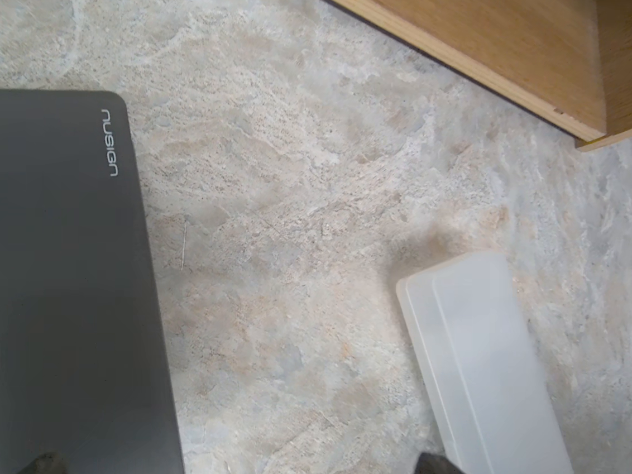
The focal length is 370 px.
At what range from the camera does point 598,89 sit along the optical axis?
367mm

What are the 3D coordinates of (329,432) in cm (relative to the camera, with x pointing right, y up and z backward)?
(0.5, -9.8, -20.0)

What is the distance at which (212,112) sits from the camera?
0.196 metres

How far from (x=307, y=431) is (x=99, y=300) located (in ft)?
0.404

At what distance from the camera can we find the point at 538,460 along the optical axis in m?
0.246

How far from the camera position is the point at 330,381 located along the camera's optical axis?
0.206 m

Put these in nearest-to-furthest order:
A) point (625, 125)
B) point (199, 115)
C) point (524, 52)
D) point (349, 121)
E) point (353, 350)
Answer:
point (199, 115) → point (353, 350) → point (349, 121) → point (524, 52) → point (625, 125)

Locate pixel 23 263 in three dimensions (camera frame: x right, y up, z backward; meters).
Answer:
(-0.106, -0.009, -0.118)

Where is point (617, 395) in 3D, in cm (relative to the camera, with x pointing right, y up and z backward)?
(23.5, -12.0, -34.8)

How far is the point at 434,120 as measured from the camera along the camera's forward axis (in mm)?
288

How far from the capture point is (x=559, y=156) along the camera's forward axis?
363mm

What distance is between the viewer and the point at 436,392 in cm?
23.3

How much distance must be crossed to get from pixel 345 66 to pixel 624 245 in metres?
0.309

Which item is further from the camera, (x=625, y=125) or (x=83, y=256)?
(x=625, y=125)

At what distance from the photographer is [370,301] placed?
0.230 meters

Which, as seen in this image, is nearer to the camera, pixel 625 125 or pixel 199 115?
pixel 199 115

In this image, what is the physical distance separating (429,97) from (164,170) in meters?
0.198

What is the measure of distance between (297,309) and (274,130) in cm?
9.5

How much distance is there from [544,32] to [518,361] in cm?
24.1

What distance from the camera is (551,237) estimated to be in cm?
33.7

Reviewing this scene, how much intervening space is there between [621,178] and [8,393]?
49.5 cm

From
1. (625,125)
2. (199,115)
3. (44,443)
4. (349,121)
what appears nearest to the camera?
(44,443)

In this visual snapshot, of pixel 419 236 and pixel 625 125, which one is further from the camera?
pixel 625 125
